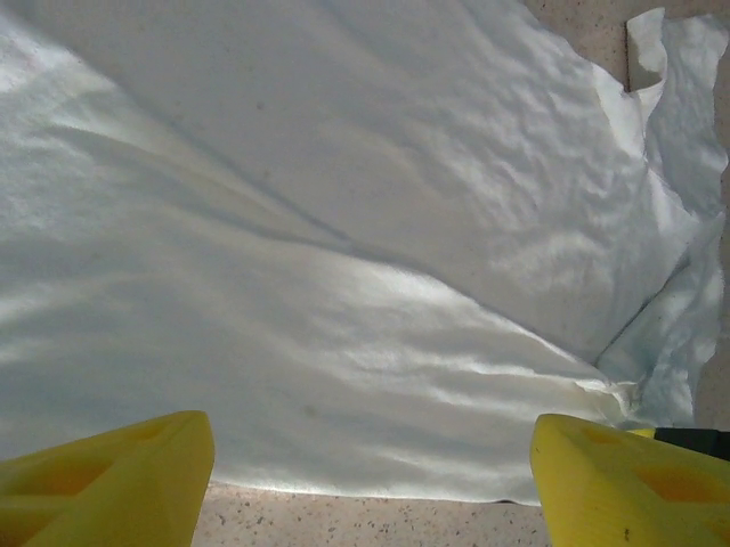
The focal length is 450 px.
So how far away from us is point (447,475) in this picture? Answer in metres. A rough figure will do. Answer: It's 0.31m away.
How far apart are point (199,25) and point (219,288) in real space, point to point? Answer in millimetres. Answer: Roughly 122mm.
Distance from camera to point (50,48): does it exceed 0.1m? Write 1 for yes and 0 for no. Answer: 1
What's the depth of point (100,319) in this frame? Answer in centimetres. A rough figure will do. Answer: Roughly 19cm from the viewpoint.
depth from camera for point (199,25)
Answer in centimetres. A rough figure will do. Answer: Depth: 20cm.
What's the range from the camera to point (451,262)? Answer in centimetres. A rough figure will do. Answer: It's roughly 29cm from the lens.
